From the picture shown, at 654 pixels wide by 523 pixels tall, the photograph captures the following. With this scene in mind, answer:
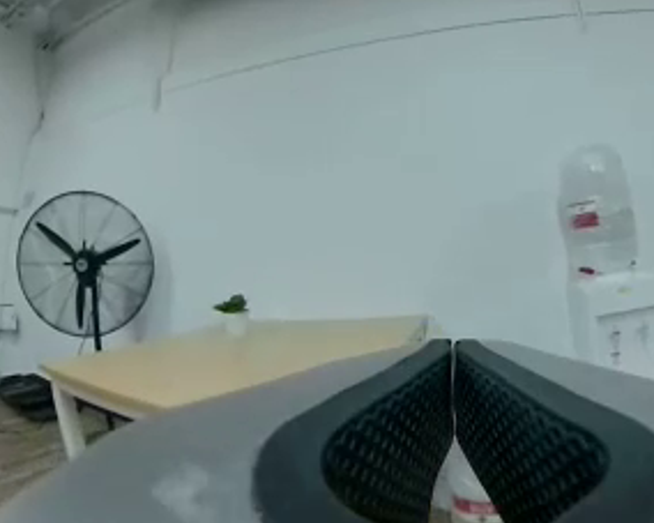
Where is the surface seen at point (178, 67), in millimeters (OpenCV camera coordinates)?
(-1045, -1184, 2112)

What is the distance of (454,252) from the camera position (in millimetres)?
1418

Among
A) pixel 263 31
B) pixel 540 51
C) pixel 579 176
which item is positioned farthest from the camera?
pixel 263 31

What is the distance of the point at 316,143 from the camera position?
5.512 feet

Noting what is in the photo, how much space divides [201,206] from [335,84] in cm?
98.2

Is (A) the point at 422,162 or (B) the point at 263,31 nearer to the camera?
(A) the point at 422,162

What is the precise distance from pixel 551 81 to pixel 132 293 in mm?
2427

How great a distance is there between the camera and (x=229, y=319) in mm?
1414

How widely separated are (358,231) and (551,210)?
861 millimetres

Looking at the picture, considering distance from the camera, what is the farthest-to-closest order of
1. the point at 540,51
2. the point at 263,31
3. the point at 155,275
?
the point at 155,275, the point at 263,31, the point at 540,51

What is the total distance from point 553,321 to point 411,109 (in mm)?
1146

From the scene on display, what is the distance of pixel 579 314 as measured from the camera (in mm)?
1093

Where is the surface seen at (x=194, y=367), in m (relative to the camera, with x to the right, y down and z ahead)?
(-0.380, 0.305, 1.050)

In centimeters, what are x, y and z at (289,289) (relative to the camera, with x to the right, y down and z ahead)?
(-18.1, 13.2, 175.8)

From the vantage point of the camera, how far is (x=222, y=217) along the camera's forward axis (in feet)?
6.296

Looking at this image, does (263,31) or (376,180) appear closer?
(376,180)

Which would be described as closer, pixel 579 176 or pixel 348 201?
pixel 579 176

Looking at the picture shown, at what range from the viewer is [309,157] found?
5.566 ft

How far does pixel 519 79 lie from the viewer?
1.251 meters

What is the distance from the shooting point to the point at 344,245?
64.16 inches

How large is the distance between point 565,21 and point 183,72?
2.292m

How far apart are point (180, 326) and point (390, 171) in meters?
1.435

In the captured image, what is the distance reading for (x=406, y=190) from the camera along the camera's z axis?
1.497 meters
